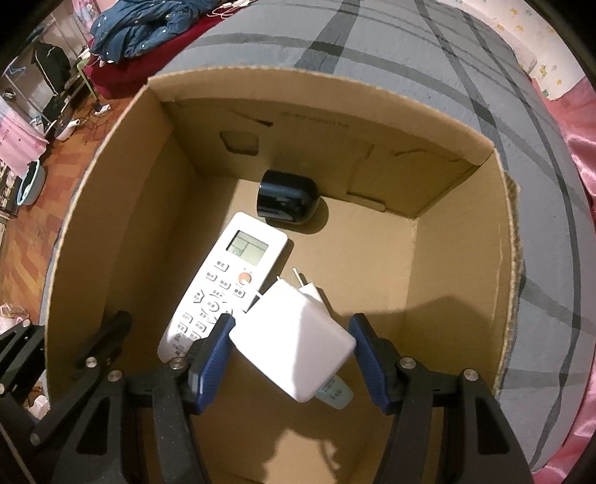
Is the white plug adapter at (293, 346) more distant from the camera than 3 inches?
yes
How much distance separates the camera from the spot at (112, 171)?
~3.6 inches
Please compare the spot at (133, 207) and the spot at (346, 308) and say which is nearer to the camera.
the spot at (133, 207)
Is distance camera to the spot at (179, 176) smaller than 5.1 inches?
no
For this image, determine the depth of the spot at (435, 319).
~4.9 inches
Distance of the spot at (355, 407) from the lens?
~5.9 inches
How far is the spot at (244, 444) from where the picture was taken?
~5.3 inches
